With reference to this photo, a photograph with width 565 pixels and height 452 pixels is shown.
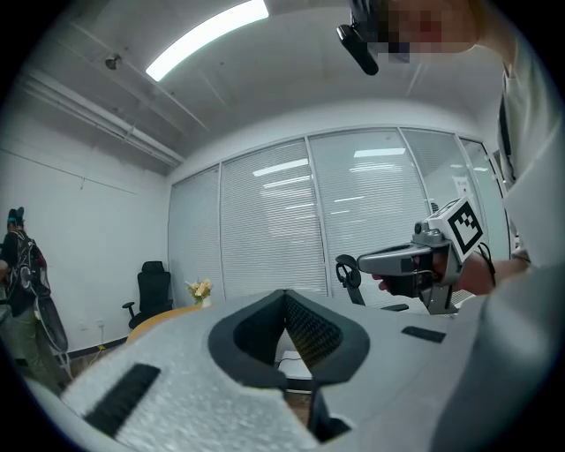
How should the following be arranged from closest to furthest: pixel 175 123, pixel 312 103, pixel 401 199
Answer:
pixel 401 199 → pixel 312 103 → pixel 175 123

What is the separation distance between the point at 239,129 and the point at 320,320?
2165 mm

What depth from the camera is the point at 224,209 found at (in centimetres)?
145.9

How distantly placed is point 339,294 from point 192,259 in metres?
1.752

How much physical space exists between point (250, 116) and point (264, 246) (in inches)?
72.58

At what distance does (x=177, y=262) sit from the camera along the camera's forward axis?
158.2 cm

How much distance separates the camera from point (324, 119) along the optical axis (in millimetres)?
1295

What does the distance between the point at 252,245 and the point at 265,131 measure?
1409 millimetres

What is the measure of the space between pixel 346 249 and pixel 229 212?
126.8cm

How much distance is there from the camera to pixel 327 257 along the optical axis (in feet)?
3.671

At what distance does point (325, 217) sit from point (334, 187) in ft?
0.997

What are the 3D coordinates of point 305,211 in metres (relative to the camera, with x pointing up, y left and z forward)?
(0.132, -0.210, 1.224)

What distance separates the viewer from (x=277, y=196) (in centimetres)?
131.4

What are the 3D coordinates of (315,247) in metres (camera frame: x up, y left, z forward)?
(-0.198, -0.288, 1.163)

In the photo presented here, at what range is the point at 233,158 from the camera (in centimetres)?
150.9

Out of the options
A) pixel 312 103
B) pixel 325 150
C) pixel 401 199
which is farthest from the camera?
pixel 312 103

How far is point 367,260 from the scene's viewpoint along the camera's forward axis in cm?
16.1

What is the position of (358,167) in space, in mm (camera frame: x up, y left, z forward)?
(574, -742, 1148)

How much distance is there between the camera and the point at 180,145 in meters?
1.948

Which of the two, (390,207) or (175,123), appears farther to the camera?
(175,123)

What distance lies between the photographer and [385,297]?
37.21 inches

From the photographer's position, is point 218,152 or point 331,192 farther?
point 218,152

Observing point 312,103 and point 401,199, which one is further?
point 312,103
